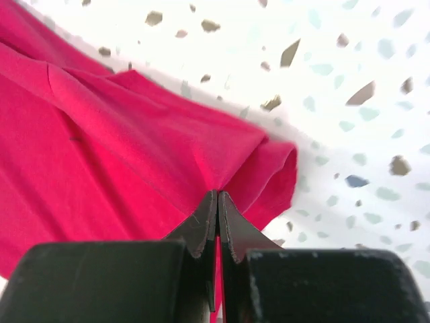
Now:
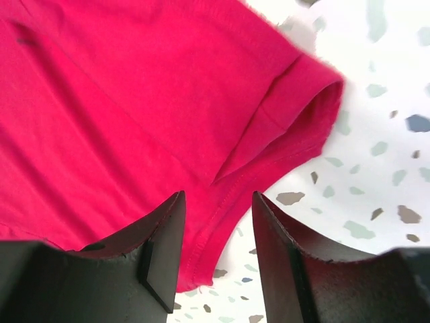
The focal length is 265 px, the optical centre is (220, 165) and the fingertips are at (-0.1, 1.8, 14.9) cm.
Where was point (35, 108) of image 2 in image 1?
[72, 184]
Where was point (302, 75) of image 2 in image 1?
[266, 154]
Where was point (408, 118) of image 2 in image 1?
[347, 178]
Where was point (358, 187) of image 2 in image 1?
[324, 232]
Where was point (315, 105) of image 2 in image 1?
[280, 173]
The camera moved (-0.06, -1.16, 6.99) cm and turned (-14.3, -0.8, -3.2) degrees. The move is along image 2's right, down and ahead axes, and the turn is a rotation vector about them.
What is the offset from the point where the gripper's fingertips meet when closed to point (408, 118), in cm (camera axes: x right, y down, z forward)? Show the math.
Match in image 1: (347, 178)
Lens distortion: small
Without the rotation = (347, 178) rotated by (14.3, 0.8, 3.2) degrees = (355, 118)
Shift in x = 355 - 408 = -53 px
Pixels from centre = 355 - 220 = 135 px
Depth = (focal length · move right - pixels from centre · move ahead) / shift = (265 · (-0.06) - 135 · 6.99) / (-53) = (-15.9 - 943.65) / (-53) = -959.55 / (-53) = 18.1 cm
Right of the camera ≈ 13.1 cm
Down from the camera ≈ -3.2 cm
From the fingertips = (right, down, depth) - fingertips = (13.1, -3.2, 18.1) - (-0.1, 1.8, 14.9) = (13.2, -5.0, 3.2) cm
Is that point where the fingertips would close? no
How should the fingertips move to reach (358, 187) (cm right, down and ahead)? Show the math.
Match in image 1: (324, 232)
Lens distortion: small
Without the rotation = (324, 232) rotated by (14.3, 0.8, 3.2) degrees = (323, 170)
Shift in x = 323 - 358 = -35 px
Pixels from centre = 323 - 220 = 103 px
Depth = (focal length · move right - pixels from centre · move ahead) / shift = (265 · (-0.06) - 103 · 6.99) / (-35) = (-15.9 - 719.97) / (-35) = -735.87 / (-35) = 21.0 cm
Right of the camera = (x - centre x) · depth / focal length = (358 - 220) · 21.0 / 265 = 10.9 cm
Down from the camera = (y - centre y) · depth / focal length = (187 - 165) · 21.0 / 265 = 1.7 cm
From the fingertips = (right, down, depth) - fingertips = (10.9, 1.7, 21.0) - (-0.1, 1.8, 14.9) = (11.0, -0.1, 6.1) cm
Is that point where the fingertips would close? no
